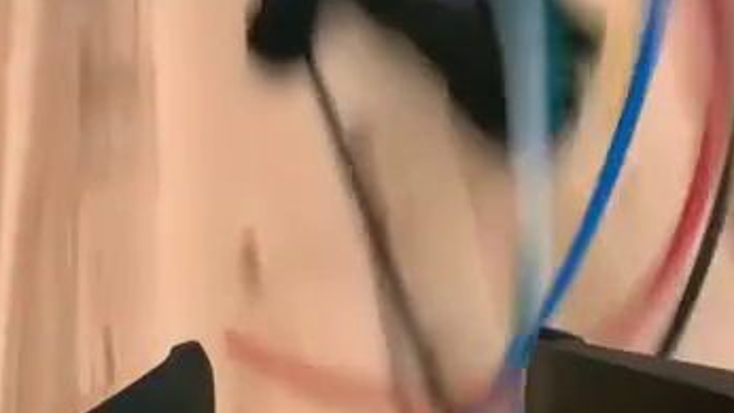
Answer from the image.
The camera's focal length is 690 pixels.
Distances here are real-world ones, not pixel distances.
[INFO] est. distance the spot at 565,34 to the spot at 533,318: 12 cm
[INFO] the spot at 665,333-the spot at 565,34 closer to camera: The spot at 665,333
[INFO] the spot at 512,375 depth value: 25 cm
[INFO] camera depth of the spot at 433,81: 31 cm
